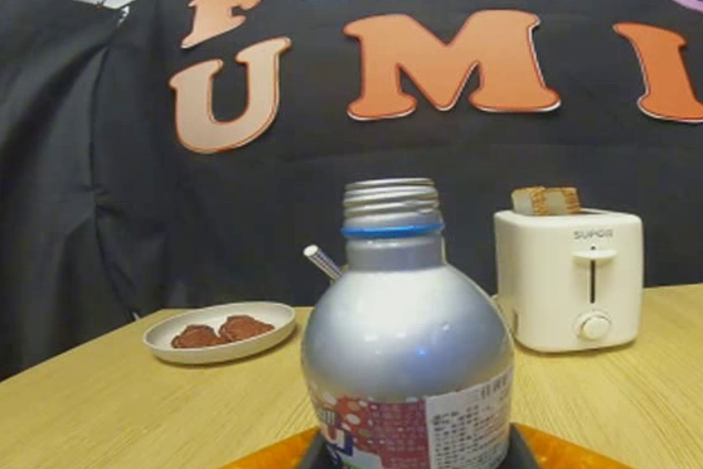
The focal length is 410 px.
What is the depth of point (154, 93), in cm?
84.6
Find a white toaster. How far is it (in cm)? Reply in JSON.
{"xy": [572, 252], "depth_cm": 38.9}
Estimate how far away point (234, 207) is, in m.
0.883
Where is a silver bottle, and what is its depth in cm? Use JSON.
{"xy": [403, 344], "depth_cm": 10.8}
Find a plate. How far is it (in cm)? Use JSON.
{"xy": [270, 313], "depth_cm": 62.8}
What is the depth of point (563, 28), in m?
0.609
